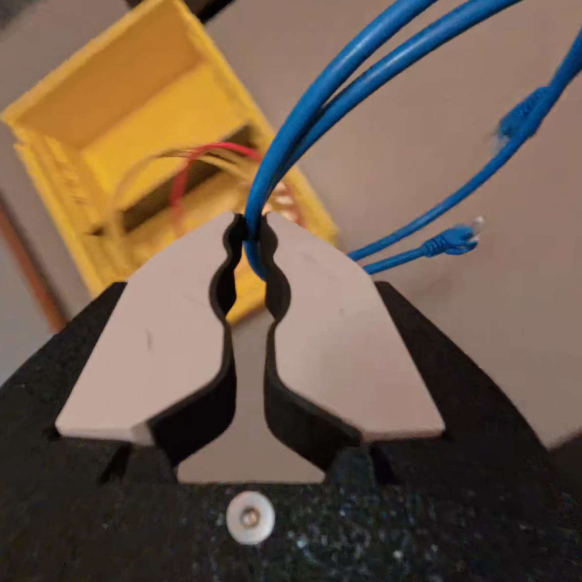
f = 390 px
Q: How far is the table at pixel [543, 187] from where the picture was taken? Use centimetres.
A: 40.5 centimetres
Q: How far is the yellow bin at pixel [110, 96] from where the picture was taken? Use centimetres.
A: 39.6 centimetres
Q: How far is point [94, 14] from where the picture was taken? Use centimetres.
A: 43.7 centimetres
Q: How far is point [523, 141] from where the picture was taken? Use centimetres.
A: 19.5 centimetres
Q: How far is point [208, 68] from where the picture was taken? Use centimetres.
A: 42.3 centimetres
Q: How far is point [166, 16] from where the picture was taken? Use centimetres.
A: 34.7 centimetres
